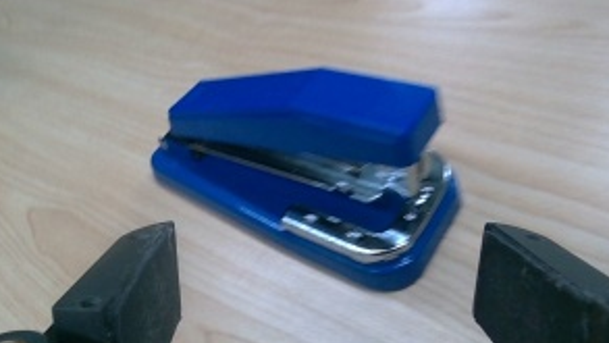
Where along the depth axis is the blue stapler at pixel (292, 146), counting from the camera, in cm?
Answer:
15.2 cm
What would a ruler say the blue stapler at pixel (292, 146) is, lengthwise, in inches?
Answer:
4.5 in
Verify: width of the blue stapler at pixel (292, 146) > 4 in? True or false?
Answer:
false
